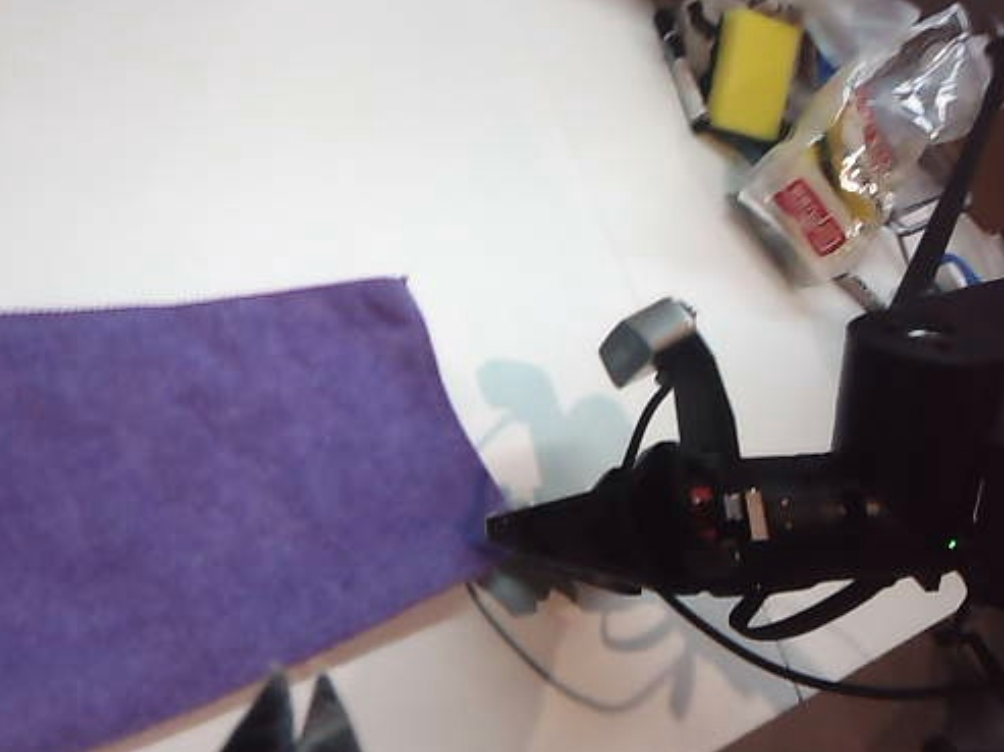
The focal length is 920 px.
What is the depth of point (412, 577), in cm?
39.2
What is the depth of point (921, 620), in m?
0.696
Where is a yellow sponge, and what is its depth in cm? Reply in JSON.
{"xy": [758, 43], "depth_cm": 82.7}
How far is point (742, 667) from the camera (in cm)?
52.9
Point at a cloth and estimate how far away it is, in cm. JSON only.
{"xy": [15, 536], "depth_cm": 29.0}
